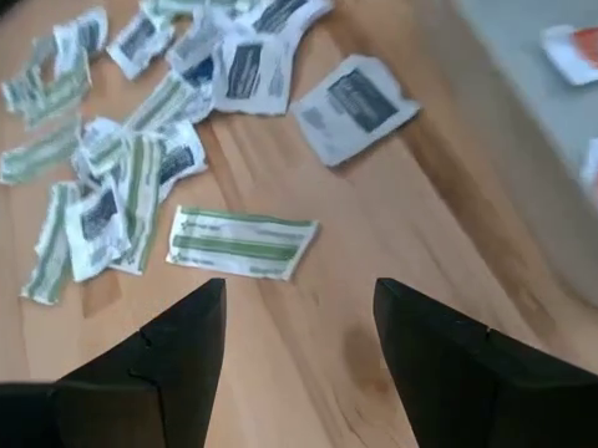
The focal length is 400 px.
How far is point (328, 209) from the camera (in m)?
0.20
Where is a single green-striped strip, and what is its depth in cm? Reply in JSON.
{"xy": [241, 247], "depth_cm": 21.6}
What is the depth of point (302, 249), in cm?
20.2
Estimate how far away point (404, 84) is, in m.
0.21
